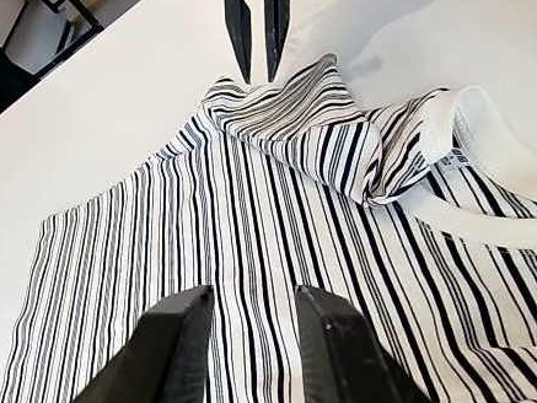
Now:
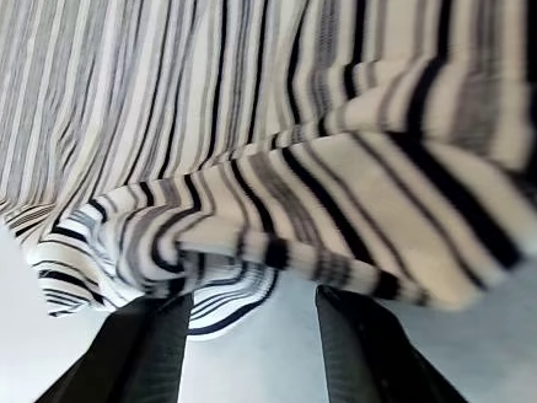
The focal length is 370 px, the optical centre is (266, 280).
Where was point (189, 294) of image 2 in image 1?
moved
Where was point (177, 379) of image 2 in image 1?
on the gripper
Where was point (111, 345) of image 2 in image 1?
on the gripper
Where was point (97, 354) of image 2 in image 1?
on the gripper
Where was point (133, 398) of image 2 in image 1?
on the gripper
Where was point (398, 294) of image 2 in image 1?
moved
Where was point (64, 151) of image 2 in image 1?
out of view
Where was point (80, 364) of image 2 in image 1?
on the gripper
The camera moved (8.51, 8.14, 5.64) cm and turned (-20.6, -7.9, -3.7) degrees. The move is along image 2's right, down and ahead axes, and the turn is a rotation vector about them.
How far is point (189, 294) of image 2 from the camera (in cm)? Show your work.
In image 1: it moved, so can't triangulate
Estimated depth ≈ 7.8 cm
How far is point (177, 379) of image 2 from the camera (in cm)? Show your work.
In image 1: it moves with the camera, so can't triangulate
Estimated depth ≈ 8.3 cm
